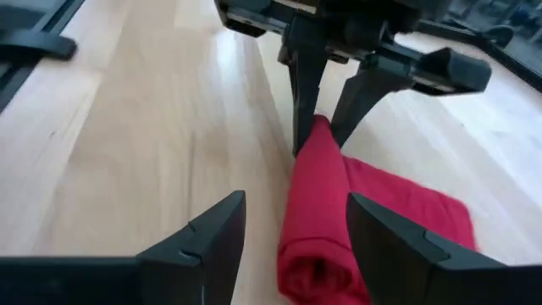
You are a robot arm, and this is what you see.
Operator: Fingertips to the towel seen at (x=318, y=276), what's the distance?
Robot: 4.4 centimetres
